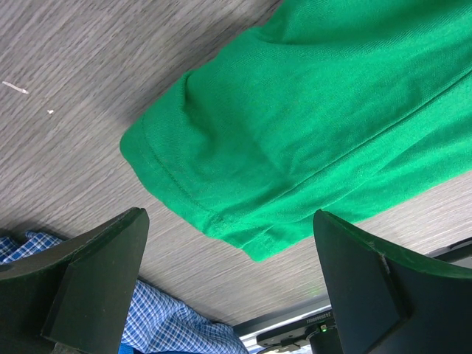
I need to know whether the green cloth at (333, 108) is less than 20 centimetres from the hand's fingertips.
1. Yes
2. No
1
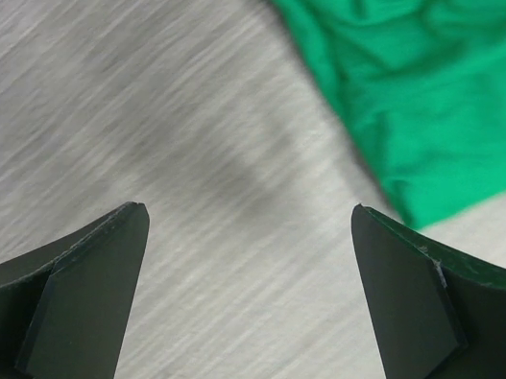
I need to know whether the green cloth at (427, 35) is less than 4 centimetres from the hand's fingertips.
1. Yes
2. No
2
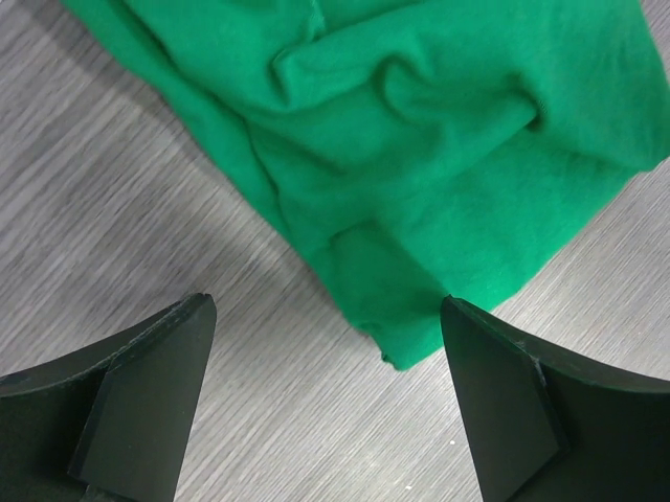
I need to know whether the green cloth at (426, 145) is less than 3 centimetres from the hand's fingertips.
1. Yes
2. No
2
